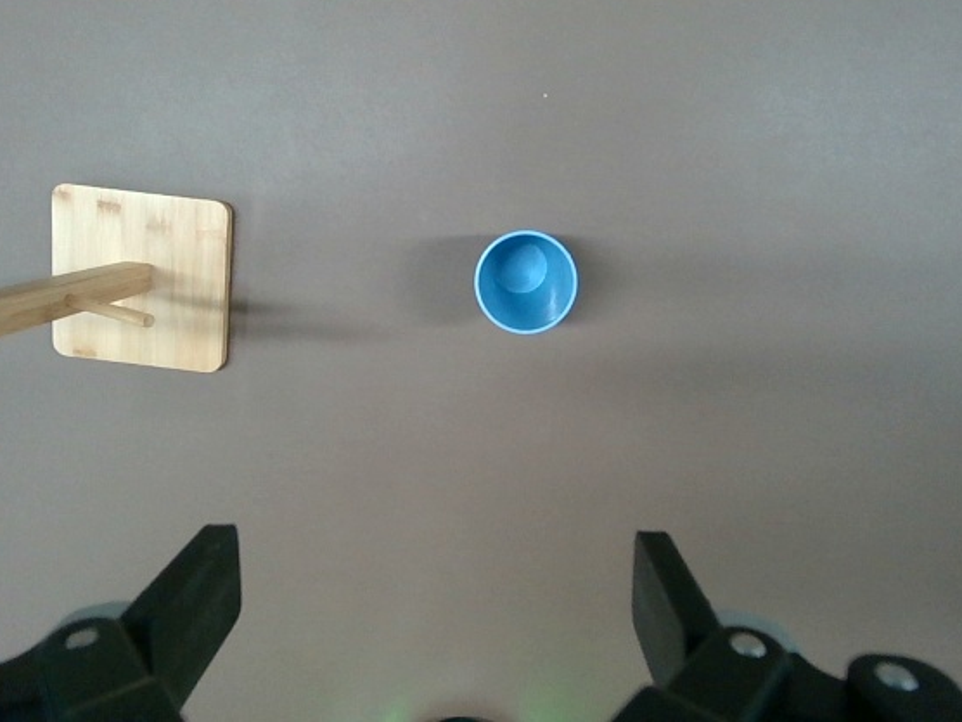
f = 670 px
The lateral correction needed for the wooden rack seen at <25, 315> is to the left.
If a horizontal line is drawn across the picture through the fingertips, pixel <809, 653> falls below it.
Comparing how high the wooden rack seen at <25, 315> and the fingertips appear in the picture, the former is higher.
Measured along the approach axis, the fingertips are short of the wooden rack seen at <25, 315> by 10.8 inches.
